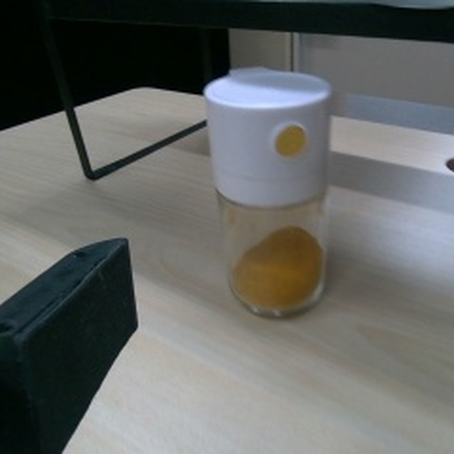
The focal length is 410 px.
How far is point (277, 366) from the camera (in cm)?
22.3
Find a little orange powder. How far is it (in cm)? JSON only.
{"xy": [279, 269], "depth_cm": 23.4}
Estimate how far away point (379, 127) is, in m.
0.542
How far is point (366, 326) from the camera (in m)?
0.246
